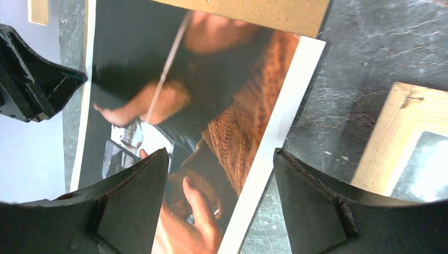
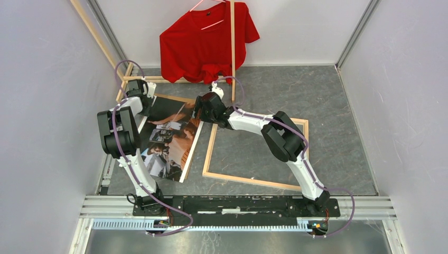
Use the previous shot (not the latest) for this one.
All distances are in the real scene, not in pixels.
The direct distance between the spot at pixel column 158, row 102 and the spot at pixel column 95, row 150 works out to 0.162 m.
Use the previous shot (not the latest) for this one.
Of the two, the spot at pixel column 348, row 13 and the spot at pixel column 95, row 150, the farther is the spot at pixel column 95, row 150.
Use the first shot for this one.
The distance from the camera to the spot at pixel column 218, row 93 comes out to 0.198 m.
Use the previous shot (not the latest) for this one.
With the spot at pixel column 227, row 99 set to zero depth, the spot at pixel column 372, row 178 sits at -0.071 m.
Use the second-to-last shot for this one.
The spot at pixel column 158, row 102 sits 0.243 m from the camera.
